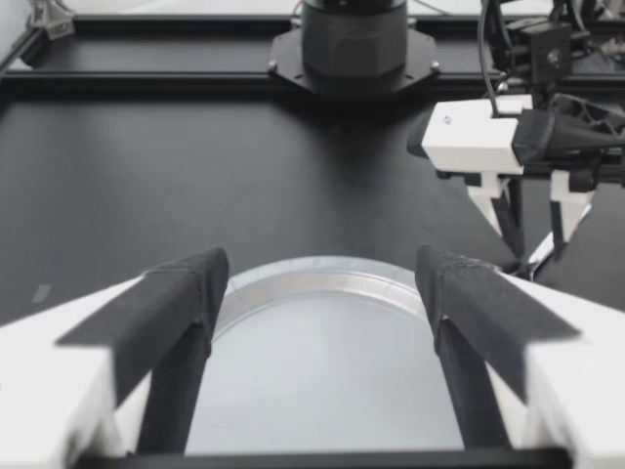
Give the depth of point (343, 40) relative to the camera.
approx. 66.2 centimetres

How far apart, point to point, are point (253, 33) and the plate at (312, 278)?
approx. 48.4 centimetres

